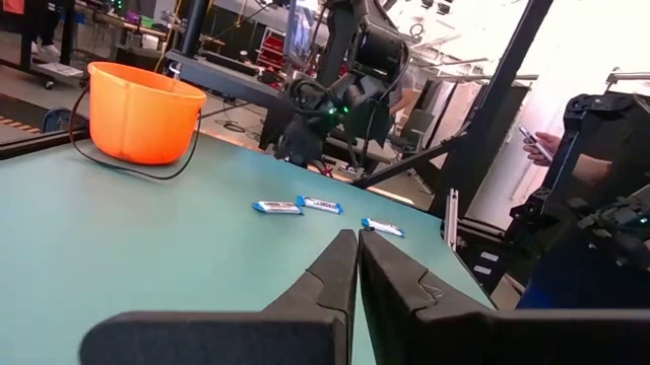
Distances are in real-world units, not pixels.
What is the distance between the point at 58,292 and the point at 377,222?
1.741ft

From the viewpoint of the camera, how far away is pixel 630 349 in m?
0.036

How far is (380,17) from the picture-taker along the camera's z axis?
0.506m

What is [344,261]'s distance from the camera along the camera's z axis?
0.080m

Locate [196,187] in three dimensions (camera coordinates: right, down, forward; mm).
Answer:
(-225, 3, 562)

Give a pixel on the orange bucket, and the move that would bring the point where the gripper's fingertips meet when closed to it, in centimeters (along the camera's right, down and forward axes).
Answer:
(142, 112), offset (-29.7, -13.3, 39.6)

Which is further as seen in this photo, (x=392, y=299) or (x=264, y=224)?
(x=264, y=224)

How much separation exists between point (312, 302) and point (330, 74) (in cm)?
68.9

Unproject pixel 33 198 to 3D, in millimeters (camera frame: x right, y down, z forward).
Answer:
(-351, 15, 387)

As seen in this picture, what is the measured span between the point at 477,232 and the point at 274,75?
1004 millimetres

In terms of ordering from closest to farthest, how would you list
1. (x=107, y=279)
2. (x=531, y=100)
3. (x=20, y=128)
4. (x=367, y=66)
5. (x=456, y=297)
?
1. (x=456, y=297)
2. (x=107, y=279)
3. (x=367, y=66)
4. (x=20, y=128)
5. (x=531, y=100)

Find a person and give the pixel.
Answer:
[549,140]

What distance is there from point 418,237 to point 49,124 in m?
0.735

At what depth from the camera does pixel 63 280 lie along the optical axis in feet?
0.978

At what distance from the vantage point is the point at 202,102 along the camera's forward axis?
58.4 centimetres

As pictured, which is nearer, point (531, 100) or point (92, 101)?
point (92, 101)

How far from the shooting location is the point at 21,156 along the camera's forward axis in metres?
0.458

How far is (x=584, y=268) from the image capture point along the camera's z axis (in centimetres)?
77.6

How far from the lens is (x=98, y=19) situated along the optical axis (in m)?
4.492
